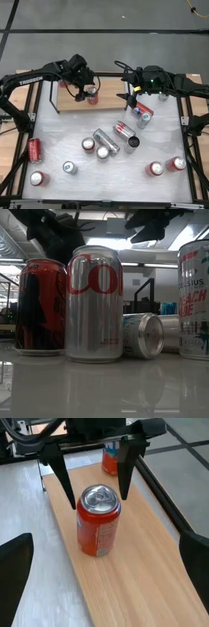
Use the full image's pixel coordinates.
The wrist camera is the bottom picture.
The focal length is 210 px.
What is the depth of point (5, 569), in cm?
7.4
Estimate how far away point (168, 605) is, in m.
0.32
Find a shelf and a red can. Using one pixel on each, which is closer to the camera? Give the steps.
Shelf: pixel (139, 563), depth ≈ 36.6 cm
Red can: pixel (98, 520), depth ≈ 28.7 cm
Comparison: 28.7 < 36.6
Closer: red can
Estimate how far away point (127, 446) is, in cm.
26.1
